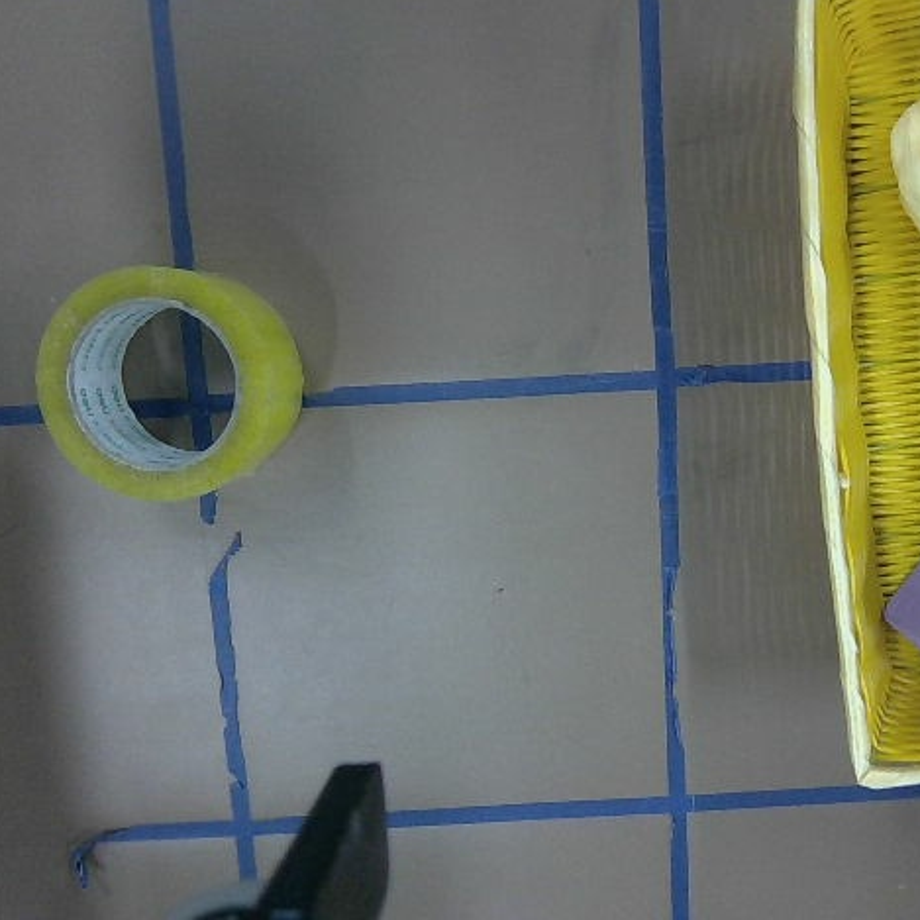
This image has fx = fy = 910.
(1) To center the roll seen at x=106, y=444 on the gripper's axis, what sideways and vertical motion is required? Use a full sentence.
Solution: Along its own axes, the gripper should go toward the roll by 24.4 centimeters to the left and 3.3 centimeters up.
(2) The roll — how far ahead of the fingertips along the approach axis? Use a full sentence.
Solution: The approach depth from the fingertips to the roll is about 27.6 centimeters.
